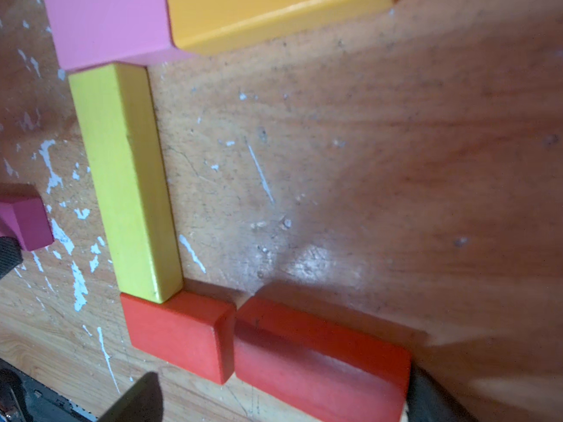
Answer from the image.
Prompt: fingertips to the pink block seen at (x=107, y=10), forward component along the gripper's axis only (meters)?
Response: 0.053 meters

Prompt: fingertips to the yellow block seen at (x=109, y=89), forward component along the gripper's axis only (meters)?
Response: 0.055 meters

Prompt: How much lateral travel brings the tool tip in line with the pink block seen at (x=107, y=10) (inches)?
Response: 2.4 inches to the left

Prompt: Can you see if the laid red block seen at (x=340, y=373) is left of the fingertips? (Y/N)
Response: N

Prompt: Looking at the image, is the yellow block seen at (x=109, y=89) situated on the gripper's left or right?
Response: Left

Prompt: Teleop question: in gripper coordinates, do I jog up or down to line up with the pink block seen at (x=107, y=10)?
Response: Up

